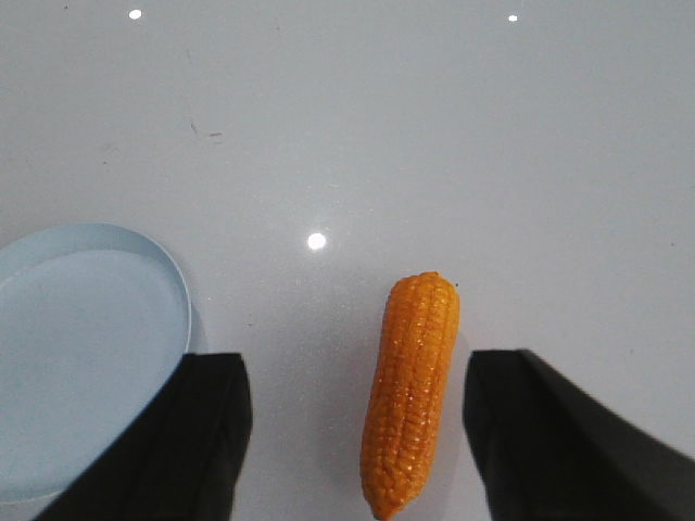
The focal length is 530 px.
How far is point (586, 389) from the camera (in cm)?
31.9
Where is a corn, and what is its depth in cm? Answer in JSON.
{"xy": [409, 390], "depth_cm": 28.4}
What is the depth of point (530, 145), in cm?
41.3
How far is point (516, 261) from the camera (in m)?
0.365
